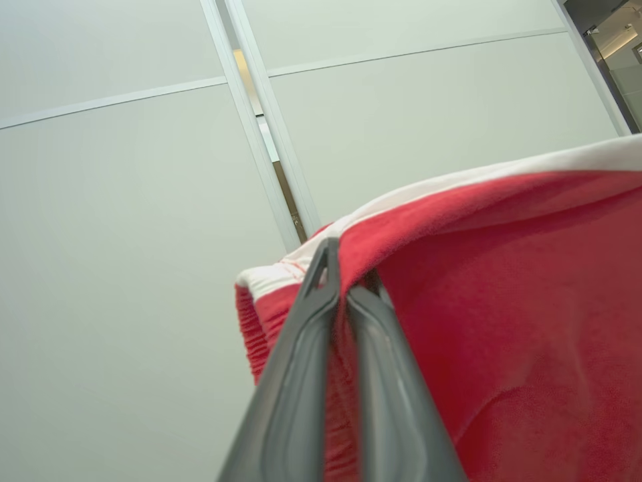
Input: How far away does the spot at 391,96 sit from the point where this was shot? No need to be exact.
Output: around 764 mm
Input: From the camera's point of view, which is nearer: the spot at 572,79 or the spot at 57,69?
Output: the spot at 57,69
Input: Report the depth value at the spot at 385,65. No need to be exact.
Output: around 778 mm
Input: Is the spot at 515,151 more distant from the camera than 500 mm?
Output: yes
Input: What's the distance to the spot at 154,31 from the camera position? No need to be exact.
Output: around 679 mm
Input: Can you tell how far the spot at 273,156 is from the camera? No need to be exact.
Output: around 685 mm
